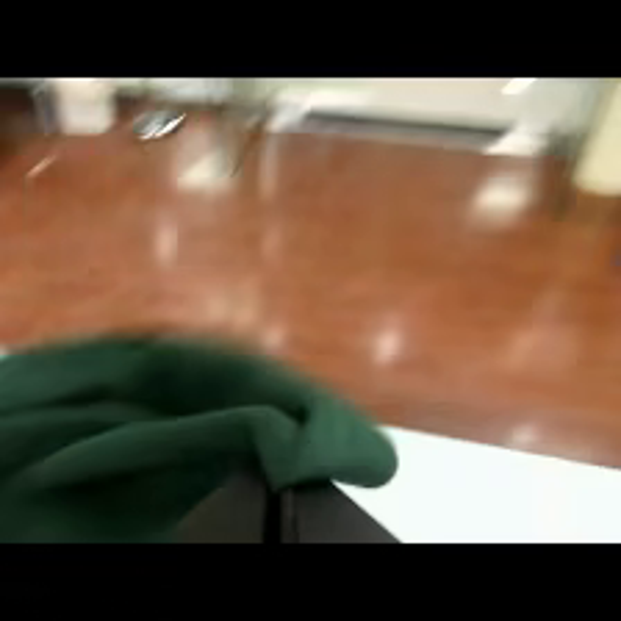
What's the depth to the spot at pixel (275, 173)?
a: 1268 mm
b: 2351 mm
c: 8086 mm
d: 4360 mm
a: 1268 mm
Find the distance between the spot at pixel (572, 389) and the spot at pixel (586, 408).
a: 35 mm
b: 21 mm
a: 35 mm
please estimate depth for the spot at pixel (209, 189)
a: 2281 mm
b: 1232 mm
b: 1232 mm
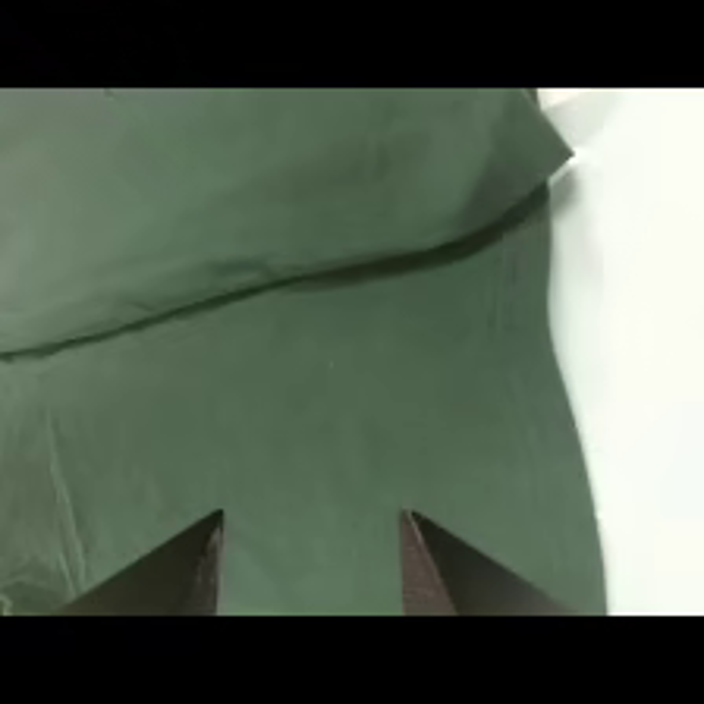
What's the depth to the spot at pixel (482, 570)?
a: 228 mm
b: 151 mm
b: 151 mm
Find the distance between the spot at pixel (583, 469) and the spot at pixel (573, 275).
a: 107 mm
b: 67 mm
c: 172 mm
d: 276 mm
b: 67 mm
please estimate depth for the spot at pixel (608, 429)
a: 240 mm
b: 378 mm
a: 240 mm
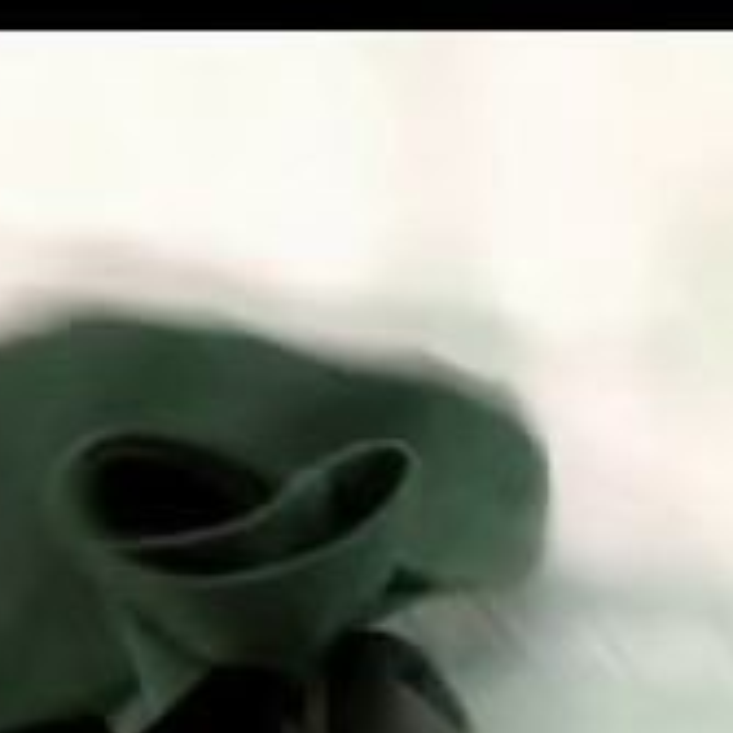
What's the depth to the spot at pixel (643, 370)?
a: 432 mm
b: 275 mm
b: 275 mm
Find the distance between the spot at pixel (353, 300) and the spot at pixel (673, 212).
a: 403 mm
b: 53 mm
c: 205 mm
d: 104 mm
d: 104 mm
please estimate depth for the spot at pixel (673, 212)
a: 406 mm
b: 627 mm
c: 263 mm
c: 263 mm
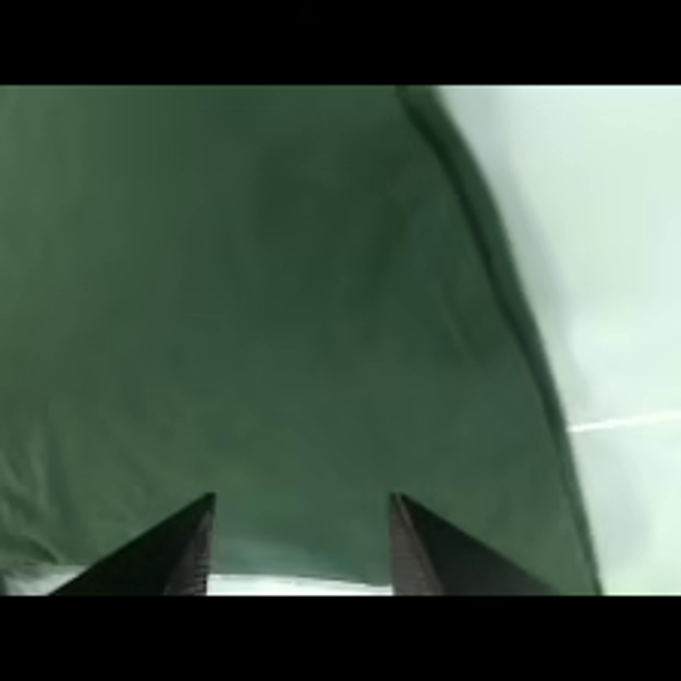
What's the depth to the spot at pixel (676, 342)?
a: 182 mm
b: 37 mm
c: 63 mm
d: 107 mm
a: 182 mm
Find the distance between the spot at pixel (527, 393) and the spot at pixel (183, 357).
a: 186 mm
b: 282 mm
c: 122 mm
c: 122 mm
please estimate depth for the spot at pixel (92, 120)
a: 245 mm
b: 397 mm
a: 245 mm
